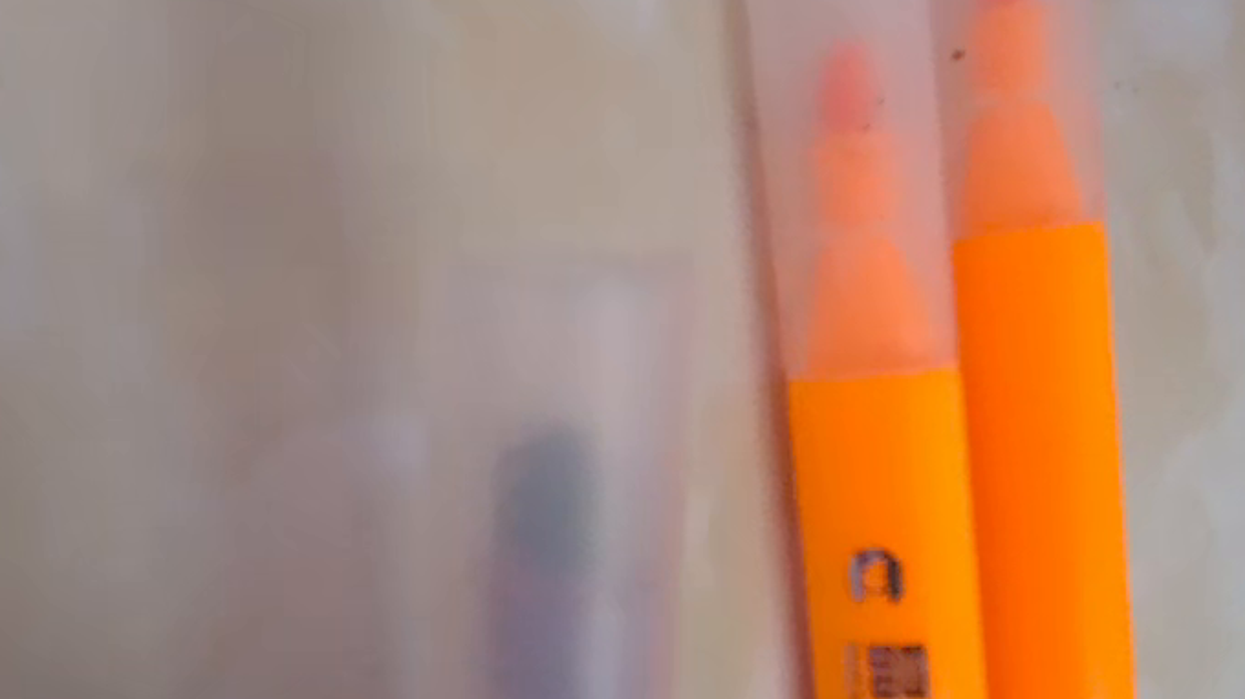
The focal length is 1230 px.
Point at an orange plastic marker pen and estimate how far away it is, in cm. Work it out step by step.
Position in the image: (839, 10)
Opposite edges: (811, 668), (982, 652)
Apparent size = sqrt((982 - 811)^2 + (668 - 652)^2) = 172 px
True size: about 1.5 cm
Distance from the camera = focal length * true size / apparent size = 1230 * 1.5 / 172 = 10.7 cm
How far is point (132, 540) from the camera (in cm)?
8.6
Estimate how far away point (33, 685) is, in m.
0.083
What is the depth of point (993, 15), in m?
0.117
